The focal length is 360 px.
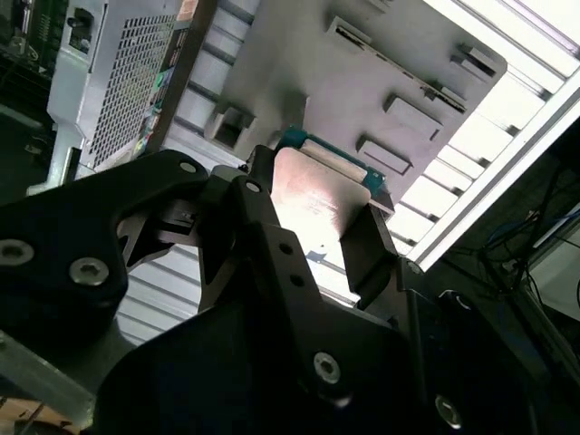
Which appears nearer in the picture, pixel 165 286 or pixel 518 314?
pixel 165 286

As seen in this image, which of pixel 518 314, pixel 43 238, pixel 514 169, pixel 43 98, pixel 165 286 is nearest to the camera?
pixel 43 238

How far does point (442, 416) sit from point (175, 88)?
0.339 m

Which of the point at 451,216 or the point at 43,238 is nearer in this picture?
the point at 43,238

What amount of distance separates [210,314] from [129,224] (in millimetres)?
33

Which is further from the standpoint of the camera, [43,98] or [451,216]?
[451,216]

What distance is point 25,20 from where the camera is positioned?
0.310 m

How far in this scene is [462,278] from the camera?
4.798ft

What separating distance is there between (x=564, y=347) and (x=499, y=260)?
16.08 inches

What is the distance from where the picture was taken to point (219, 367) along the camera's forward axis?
2.50 inches

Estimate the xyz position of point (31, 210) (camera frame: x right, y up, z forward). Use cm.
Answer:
(-5.1, 0.1, 7.1)

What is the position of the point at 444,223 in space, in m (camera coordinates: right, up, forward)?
(0.180, -0.010, 0.413)

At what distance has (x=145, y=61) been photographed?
0.834 feet

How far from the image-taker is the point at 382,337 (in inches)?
3.43

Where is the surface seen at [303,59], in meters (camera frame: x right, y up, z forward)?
(0.013, 0.141, 0.326)

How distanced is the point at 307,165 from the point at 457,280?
1.524 meters

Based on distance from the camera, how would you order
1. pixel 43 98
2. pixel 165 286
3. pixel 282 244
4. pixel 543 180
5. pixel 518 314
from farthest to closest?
pixel 543 180 → pixel 518 314 → pixel 165 286 → pixel 43 98 → pixel 282 244

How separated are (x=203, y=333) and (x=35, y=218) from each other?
40 millimetres

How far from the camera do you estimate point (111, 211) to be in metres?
0.080

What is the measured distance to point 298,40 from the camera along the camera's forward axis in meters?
0.319

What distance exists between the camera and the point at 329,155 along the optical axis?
5.64 inches

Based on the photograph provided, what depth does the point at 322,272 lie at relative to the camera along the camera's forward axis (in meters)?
0.460

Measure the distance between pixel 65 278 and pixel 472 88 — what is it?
0.362 metres
